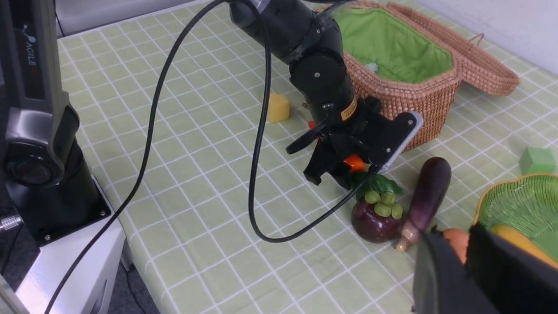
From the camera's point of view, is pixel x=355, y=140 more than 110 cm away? No.
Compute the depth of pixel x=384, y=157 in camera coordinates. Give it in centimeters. 52.4 cm.
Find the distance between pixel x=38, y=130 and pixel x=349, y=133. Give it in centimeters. 34.3 cm.
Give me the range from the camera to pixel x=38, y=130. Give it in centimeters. 46.8 cm.
